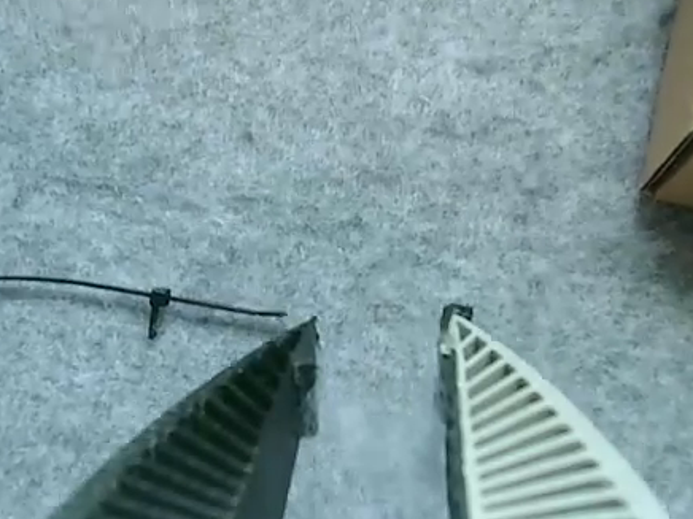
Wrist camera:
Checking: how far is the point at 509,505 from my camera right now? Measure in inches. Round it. 4
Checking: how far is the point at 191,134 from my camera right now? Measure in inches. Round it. 8
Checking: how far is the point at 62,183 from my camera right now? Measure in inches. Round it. 8
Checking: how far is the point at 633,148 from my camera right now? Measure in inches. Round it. 8
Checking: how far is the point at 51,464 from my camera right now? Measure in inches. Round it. 8
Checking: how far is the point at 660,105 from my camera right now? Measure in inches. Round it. 7
